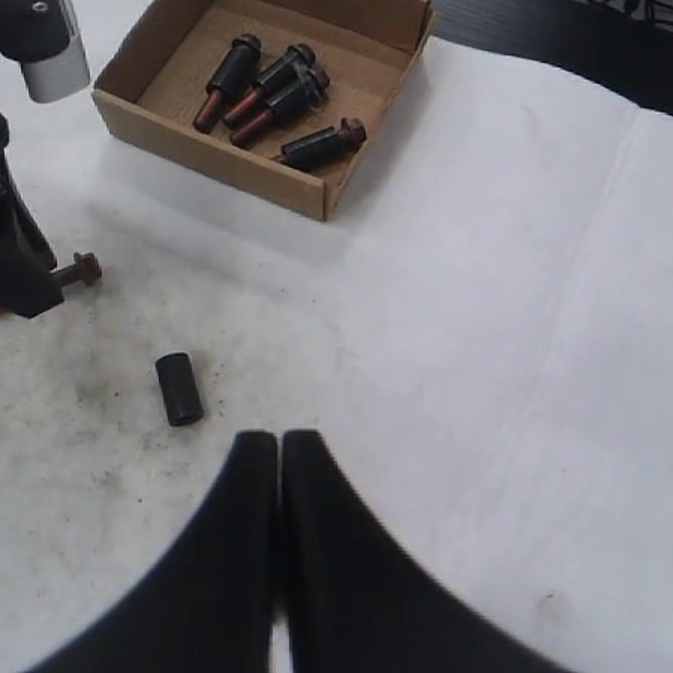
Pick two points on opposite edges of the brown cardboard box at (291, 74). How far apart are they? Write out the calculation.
Real size: about 16.1 cm
Opposite edges: (145, 13), (384, 114)
Apparent size = sqrt((384 - 145)^2 + (114 - 13)^2) = 259 px
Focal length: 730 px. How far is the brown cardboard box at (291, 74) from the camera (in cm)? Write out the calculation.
Distance = focal length * real size / apparent size = 730 * 16.1 / 259 = 45.4 cm
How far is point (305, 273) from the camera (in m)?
0.412
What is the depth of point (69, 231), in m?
0.430
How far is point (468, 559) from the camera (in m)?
0.341
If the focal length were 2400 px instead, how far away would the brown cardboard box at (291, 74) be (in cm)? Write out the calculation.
Distance = focal length * real size / apparent size = 2400 * 16.1 / 259 = 149.2 cm
